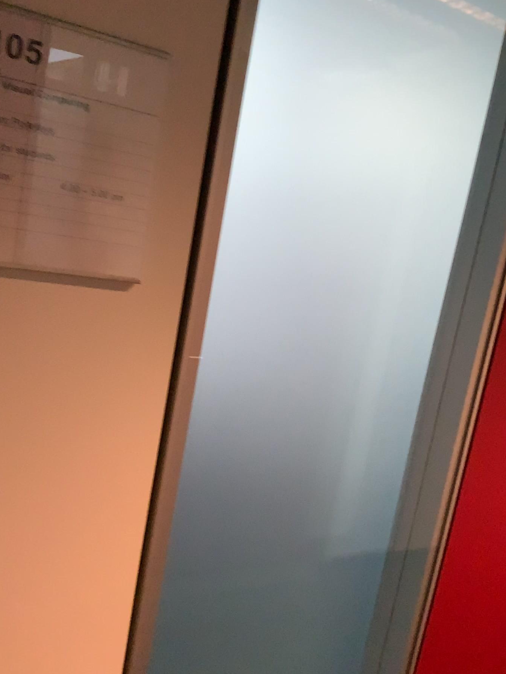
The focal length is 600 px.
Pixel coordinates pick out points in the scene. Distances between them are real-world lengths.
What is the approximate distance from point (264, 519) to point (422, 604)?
0.29 metres

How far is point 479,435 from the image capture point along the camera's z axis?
0.91 metres

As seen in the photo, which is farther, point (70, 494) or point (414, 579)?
point (414, 579)

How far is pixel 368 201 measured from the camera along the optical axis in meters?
0.83

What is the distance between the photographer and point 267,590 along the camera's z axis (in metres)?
0.91

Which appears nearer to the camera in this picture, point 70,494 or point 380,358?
point 70,494

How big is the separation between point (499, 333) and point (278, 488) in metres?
0.39

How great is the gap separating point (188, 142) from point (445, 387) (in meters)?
0.54

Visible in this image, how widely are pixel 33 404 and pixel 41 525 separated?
13 cm

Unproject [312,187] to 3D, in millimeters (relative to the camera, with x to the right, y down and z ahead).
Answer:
(78, -196, 779)

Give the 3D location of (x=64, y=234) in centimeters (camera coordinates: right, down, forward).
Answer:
(-17, -9, 55)

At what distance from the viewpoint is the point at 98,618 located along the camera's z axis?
672 millimetres

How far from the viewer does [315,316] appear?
2.73 feet

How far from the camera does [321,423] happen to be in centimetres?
88

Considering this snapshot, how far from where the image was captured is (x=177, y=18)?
21.8 inches

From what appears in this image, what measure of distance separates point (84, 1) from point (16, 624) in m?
0.60

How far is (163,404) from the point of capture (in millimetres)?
650

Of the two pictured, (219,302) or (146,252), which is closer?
(146,252)

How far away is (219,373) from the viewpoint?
787mm

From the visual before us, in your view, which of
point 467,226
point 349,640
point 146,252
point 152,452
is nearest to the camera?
point 146,252

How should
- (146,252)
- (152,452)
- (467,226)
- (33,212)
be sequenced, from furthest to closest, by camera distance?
(467,226) > (152,452) > (146,252) > (33,212)

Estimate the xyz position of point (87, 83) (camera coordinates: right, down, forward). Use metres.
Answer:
(-0.15, -0.23, 0.53)

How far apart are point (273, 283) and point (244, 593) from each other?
460mm
